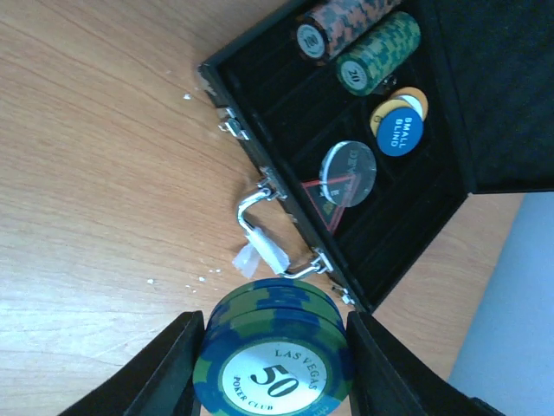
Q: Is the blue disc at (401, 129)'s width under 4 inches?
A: yes
